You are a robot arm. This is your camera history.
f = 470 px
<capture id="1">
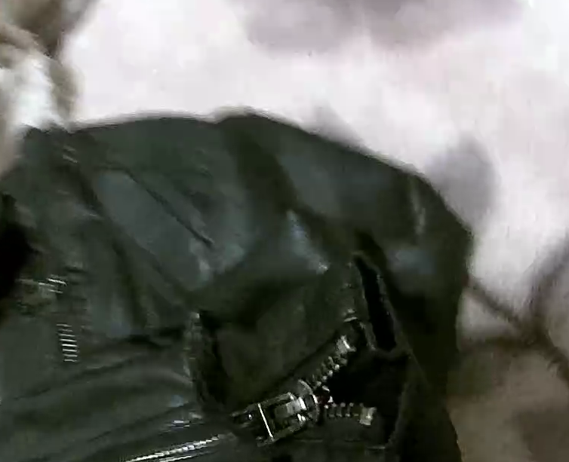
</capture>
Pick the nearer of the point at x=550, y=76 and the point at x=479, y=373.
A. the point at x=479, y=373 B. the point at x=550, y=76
A. the point at x=479, y=373
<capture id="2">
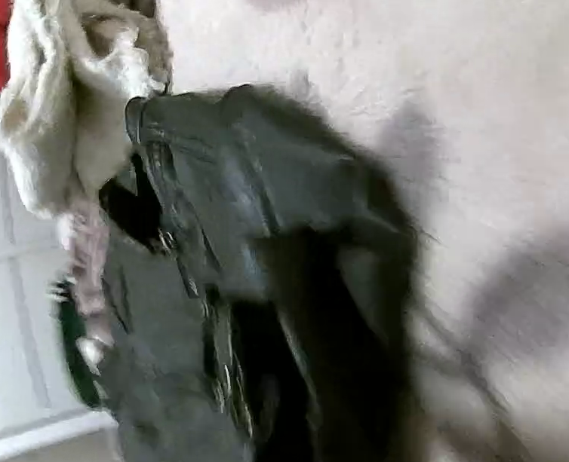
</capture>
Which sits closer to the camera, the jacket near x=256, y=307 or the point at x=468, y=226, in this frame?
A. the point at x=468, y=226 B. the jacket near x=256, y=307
A. the point at x=468, y=226
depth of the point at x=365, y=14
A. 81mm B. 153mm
B. 153mm
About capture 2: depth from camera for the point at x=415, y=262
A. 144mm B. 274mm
A. 144mm
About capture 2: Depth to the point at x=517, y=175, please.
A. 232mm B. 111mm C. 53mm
B. 111mm
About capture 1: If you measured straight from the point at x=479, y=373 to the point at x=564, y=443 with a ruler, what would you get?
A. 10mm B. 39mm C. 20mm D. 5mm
B. 39mm
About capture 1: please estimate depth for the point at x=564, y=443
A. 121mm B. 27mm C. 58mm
A. 121mm
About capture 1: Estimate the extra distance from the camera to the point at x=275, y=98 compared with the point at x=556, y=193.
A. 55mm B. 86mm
A. 55mm
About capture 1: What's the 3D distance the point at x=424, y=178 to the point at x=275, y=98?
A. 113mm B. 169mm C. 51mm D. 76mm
D. 76mm
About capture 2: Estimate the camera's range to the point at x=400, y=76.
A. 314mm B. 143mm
B. 143mm
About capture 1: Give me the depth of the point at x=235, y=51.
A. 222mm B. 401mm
A. 222mm
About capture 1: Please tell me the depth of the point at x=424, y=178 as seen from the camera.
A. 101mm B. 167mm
B. 167mm
